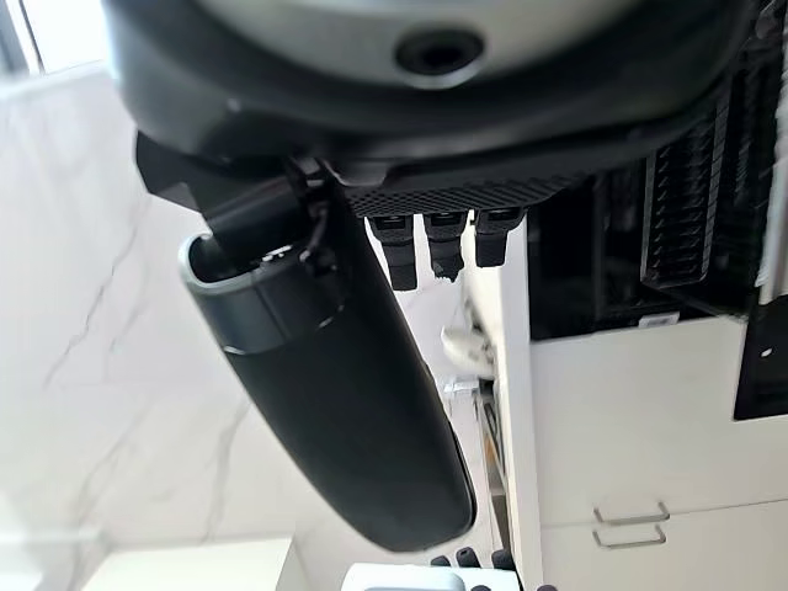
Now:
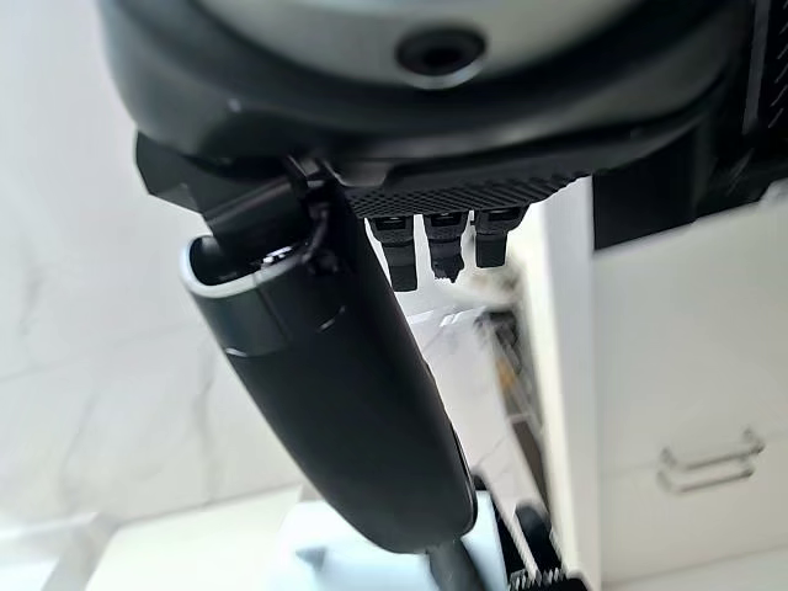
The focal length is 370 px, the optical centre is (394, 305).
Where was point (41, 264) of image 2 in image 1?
[139, 303]
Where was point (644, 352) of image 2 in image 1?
[570, 421]
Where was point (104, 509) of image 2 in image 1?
[108, 527]
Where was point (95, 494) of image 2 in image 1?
[106, 510]
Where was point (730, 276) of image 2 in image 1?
[622, 375]
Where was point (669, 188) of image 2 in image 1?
[574, 315]
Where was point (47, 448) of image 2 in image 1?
[81, 458]
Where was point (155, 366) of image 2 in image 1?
[198, 397]
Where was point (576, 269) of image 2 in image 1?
[517, 354]
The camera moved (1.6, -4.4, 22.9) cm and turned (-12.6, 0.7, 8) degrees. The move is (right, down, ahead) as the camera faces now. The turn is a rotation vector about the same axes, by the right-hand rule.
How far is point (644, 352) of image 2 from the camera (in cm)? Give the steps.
Match in image 1: (570, 421)
Lens distortion: small
With the camera's turn undone = (570, 421) rotated by (12.6, -0.7, -8) degrees = (567, 312)
Shift in x = 567 - 644 = -77 px
Pixels from centre = 567 - 394 = 173 px
Depth = (focal length * move right - pixels from centre * move ahead) / shift = (370 * 1.6 - 173 * 22.9) / (-77) = (592 - 3961.7) / (-77) = -3369.7 / (-77) = 43.8 cm
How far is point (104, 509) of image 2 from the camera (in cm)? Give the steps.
Match in image 1: (108, 527)
Lens distortion: small
With the camera's turn undone = (108, 527) rotated by (12.6, -0.7, -8) degrees = (157, 462)
Shift in x = 157 - 104 = 53 px
Pixels from centre = 157 - 394 = -237 px
Depth = (focal length * move right - pixels from centre * move ahead) / shift = (370 * 1.6 - (-237) * 22.9) / 53 = (592 - (-5427.3)) / 53 = 6019.3 / 53 = 113.6 cm
